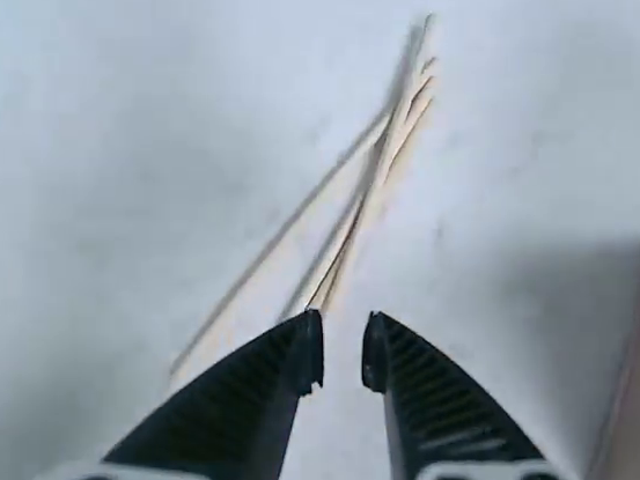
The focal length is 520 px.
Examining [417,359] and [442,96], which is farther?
[442,96]

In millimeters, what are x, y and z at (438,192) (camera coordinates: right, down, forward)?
(58, -23, 255)

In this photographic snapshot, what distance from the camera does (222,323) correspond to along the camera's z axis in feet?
0.795

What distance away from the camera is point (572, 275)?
0.812 ft

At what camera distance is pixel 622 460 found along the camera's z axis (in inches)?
8.82

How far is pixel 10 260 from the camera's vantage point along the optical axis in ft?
0.806

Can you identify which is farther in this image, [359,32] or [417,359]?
[359,32]

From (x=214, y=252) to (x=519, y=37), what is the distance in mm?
189

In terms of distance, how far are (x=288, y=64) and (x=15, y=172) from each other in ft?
0.464

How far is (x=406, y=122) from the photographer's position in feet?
0.856

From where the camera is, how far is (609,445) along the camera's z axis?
233 millimetres

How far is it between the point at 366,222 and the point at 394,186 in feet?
0.075

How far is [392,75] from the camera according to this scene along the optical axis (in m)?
0.265

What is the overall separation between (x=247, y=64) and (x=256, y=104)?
0.022 m

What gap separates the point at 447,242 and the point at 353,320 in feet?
0.193

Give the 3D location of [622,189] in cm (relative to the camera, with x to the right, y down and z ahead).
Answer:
(14.8, -2.5, 25.5)

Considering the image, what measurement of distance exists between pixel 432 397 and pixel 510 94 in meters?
0.209

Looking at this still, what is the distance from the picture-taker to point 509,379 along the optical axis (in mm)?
239

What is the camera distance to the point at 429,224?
25.2 cm

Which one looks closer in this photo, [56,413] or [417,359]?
[417,359]

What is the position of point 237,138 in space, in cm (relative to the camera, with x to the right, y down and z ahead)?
(-4.0, -5.0, 25.9)
